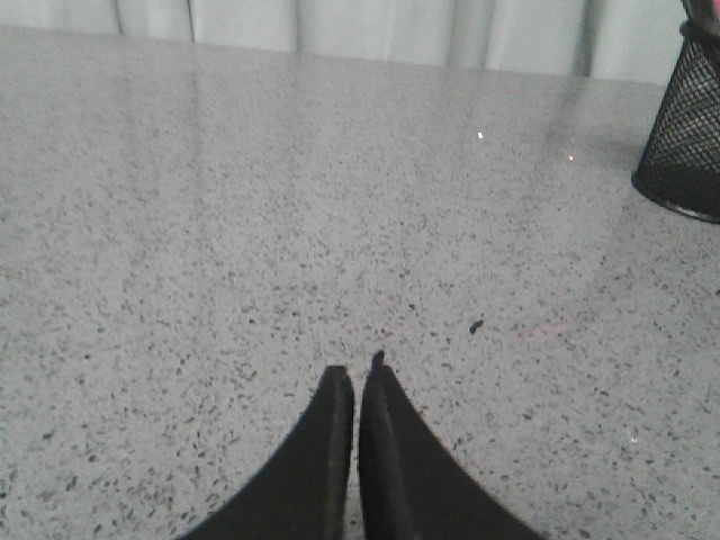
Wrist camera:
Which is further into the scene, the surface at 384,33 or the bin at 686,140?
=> the surface at 384,33
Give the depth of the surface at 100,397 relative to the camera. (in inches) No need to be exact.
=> 7 in
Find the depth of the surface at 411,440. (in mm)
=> 84 mm
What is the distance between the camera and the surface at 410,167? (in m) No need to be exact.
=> 0.35 m
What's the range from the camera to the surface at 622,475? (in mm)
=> 170 mm
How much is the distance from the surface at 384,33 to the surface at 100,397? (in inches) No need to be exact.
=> 19 in
